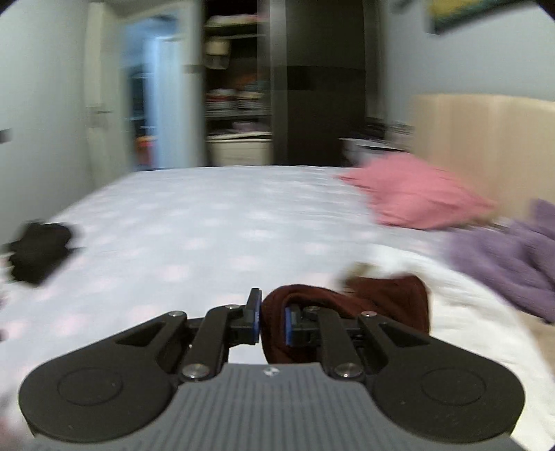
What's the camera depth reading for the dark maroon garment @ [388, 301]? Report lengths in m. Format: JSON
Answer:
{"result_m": 0.343}
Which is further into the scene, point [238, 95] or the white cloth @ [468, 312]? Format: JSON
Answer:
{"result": "point [238, 95]"}
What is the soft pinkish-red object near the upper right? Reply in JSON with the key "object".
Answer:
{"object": "pillow"}
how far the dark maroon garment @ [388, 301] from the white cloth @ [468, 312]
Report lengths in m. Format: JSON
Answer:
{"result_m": 0.144}
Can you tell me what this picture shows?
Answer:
A black two-fingered gripper holds a dark maroon garment over a bed with a pale patterned cover, in a bedroom with a cream headboard and an open closet in the background.
